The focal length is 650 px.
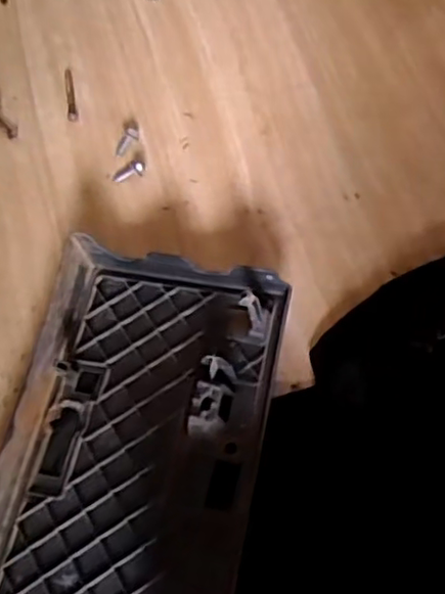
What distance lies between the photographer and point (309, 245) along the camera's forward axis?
1.669 feet

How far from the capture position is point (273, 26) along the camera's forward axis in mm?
598

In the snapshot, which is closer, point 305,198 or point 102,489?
point 102,489

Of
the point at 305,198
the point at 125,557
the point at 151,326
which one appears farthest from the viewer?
the point at 305,198

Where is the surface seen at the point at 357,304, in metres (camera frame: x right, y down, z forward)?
(0.102, 0.005, 0.486)

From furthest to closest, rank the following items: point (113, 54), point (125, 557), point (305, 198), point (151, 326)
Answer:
point (113, 54) → point (305, 198) → point (151, 326) → point (125, 557)

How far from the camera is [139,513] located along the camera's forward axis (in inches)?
16.32

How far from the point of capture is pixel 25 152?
55.5 cm

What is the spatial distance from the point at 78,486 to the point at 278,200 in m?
0.262

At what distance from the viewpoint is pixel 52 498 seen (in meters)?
0.427

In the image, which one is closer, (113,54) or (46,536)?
(46,536)

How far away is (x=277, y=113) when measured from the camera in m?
0.557

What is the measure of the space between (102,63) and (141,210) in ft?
0.511

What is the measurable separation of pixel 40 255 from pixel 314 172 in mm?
230

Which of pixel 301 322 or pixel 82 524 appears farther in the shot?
pixel 301 322

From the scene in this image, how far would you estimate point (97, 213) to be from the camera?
1.741ft

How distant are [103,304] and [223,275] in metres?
0.091

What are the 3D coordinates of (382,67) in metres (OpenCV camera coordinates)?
(0.144, -0.206, 0.577)

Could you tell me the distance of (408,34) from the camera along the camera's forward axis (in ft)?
1.935

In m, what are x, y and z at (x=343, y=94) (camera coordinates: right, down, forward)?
(0.106, -0.178, 0.565)

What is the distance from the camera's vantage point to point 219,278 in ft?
1.528

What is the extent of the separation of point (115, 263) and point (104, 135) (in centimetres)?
14.0

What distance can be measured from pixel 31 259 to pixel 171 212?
0.115 metres
